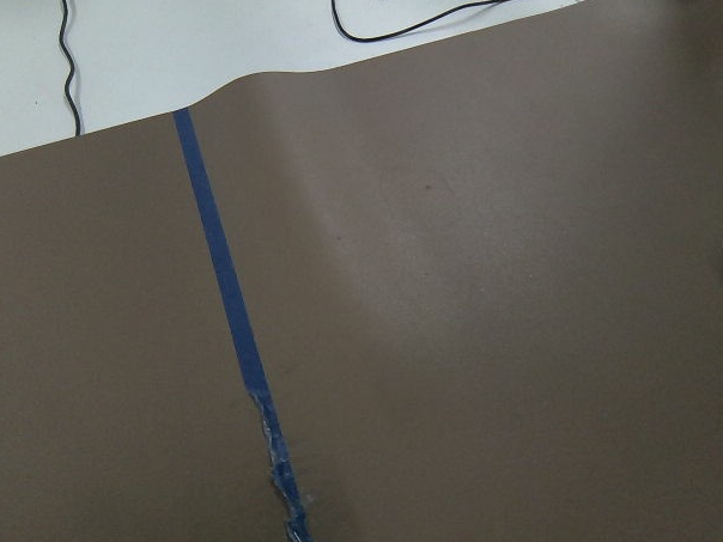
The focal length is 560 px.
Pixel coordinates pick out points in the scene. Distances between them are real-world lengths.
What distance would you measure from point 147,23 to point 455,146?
1.344ft

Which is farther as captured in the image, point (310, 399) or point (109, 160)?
point (109, 160)

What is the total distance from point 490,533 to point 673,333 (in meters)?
0.129

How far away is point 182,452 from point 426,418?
108mm

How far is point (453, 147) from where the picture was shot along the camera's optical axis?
13.07 inches

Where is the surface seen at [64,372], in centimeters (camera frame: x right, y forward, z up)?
(-14.2, 26.4, -4.8)

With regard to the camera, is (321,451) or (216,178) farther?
(216,178)

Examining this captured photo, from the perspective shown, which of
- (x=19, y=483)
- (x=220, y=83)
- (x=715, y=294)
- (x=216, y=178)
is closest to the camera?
(x=19, y=483)

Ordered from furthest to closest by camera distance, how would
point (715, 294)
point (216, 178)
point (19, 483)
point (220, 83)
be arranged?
1. point (220, 83)
2. point (216, 178)
3. point (715, 294)
4. point (19, 483)

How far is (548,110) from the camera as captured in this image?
346 millimetres

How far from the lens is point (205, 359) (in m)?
0.266

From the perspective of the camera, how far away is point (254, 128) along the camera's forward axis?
344 millimetres

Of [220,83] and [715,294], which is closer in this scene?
[715,294]

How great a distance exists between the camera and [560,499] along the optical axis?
22.7 centimetres

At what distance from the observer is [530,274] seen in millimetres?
283

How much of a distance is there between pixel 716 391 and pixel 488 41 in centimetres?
26.0

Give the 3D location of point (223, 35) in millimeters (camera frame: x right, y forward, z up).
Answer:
(-140, 561, 238)

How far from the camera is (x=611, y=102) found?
13.68 inches

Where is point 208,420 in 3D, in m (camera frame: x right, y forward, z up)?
(-0.069, 0.250, -0.067)

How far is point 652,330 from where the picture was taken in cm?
26.4

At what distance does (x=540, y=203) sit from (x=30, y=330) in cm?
27.4

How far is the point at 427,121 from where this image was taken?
1.128ft

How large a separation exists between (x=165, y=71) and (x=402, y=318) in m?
0.398
